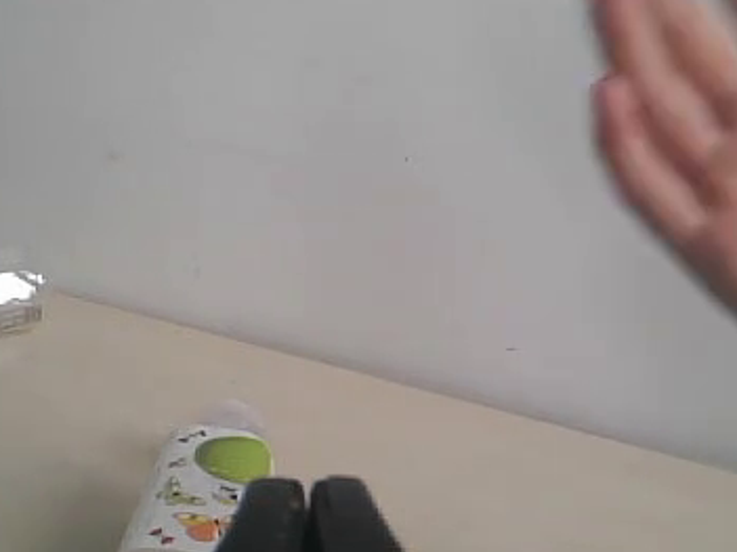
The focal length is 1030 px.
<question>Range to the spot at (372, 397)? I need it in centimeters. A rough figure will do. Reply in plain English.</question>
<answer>The distance between the lens and the spot at (372, 397) is 72 cm.</answer>
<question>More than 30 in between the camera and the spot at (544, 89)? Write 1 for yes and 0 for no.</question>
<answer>0</answer>
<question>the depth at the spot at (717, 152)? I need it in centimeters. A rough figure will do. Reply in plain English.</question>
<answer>Along the camera's viewing axis, the spot at (717, 152) is 29 cm out.</answer>
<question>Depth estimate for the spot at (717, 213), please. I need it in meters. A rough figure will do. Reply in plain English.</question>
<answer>The estimated depth of the spot at (717, 213) from the camera is 0.29 m.</answer>
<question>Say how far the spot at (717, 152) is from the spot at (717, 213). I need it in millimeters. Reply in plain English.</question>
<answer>Straight-line distance, the spot at (717, 152) to the spot at (717, 213): 17 mm.</answer>
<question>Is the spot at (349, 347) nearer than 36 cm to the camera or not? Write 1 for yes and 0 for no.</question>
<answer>0</answer>
